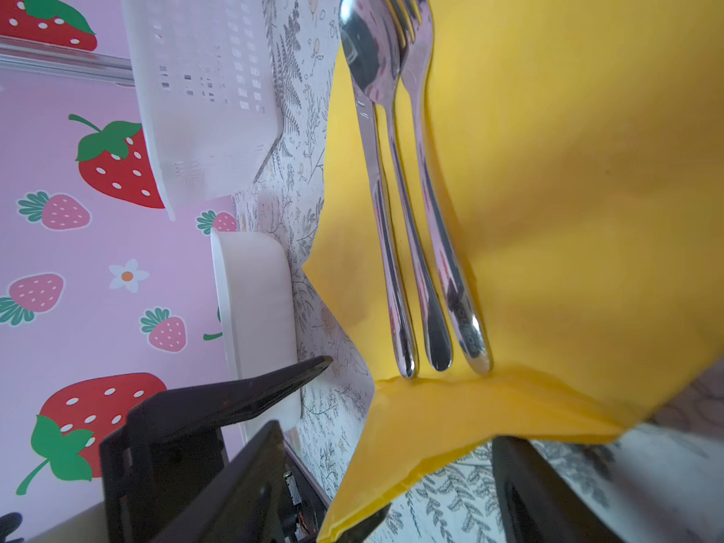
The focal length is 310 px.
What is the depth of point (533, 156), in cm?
8.9
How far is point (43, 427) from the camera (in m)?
0.521
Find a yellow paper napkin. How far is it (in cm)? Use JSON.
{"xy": [629, 123], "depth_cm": 6.9}
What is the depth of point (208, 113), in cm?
24.3
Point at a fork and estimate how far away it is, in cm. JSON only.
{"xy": [415, 19], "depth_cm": 12.2}
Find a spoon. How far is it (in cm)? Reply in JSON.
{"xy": [367, 25], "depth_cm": 12.8}
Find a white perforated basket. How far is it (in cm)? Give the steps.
Location: (210, 114)
Endpoints: (139, 110), (273, 87)
Apparent size = √((273 − 139)² + (110 − 87)²) = 136 px
Real size ≈ 11.2 cm
Distance = focal length × real size ÷ apparent size = 310 × 11.2 ÷ 136 = 25.5 cm
